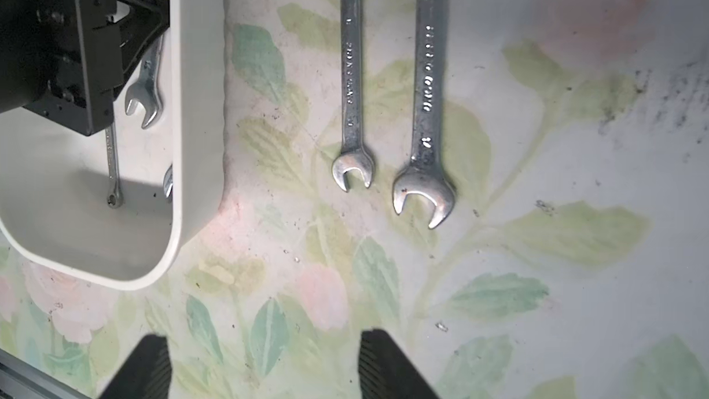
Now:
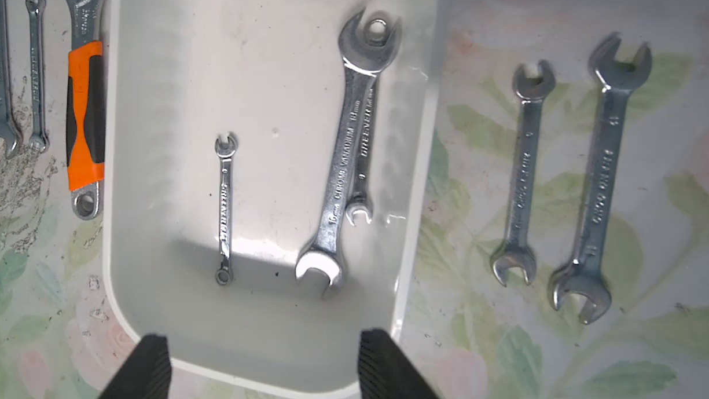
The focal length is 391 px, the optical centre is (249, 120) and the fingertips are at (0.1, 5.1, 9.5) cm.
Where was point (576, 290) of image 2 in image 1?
[413, 189]
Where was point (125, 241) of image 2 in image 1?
[13, 175]
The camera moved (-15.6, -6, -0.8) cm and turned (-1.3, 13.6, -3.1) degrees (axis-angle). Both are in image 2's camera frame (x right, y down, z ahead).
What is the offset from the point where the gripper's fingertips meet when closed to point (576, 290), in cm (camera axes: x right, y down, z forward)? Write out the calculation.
Match in image 1: (413, 189)
Lens distortion: small
Corrected for the turn = (413, 189) rotated by (1.3, -13.6, 3.1) degrees = (308, 181)
Disparity in x = 308 - 576 = -268 px
Pixels from centre = 308 - 249 = 59 px
Depth = (focal length · move right - pixels from centre · move ahead) / disparity = (391 · (-15.6) - 59 · (-0.8)) / (-268) = (-6099.6 - (-47.2)) / (-268) = -6052.4 / (-268) = 22.6 cm
Right of the camera ≈ 18.9 cm
Down from the camera ≈ 9.2 cm
Offset = (right, down, depth) - fingertips = (18.9, 9.2, 22.6) - (0.1, 5.1, 9.5) = (18.8, 4.1, 13.1) cm
Would closing now pinch that exact spot? no
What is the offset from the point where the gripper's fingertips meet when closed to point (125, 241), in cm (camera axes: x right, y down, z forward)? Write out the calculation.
Match in image 1: (13, 175)
Lens distortion: small
Corrected for the turn = (13, 175) rotated by (1.3, -13.6, 3.1) degrees = (-140, 158)
Disparity in x = -140 - 125 = -265 px
Pixels from centre = -140 - 249 = -389 px
Depth = (focal length · move right - pixels from centre · move ahead) / disparity = (391 · (-15.6) - (-389) · (-0.8)) / (-265) = (-6099.6 - 311.2) / (-265) = -6410.8 / (-265) = 24.2 cm
Right of the camera ≈ -7.7 cm
Down from the camera ≈ 7.0 cm
Offset = (right, down, depth) - fingertips = (-7.7, 7.0, 24.2) - (0.1, 5.1, 9.5) = (-7.8, 1.9, 14.7) cm
Would closing now pinch that exact spot? no
